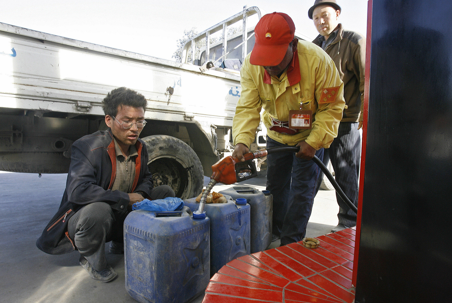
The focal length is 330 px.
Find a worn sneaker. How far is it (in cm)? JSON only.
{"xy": [97, 273], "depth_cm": 174.2}
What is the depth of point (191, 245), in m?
1.493
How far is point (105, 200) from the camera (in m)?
1.759
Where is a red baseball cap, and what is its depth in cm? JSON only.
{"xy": [272, 39], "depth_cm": 155.3}
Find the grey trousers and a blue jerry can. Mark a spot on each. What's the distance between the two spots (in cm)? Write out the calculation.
Grey trousers: pixel (101, 227), depth ≈ 170.5 cm
Blue jerry can: pixel (226, 231), depth ≈ 169.3 cm
Gap in the image plane ≈ 64.4 cm
Depth gap = 170.5 − 169.3 = 1.2 cm
Straight-line distance = √(gap in the image plane² + depth gap²) = √(64.4² + 1.2²) = 64.4 cm
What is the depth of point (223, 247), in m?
1.697
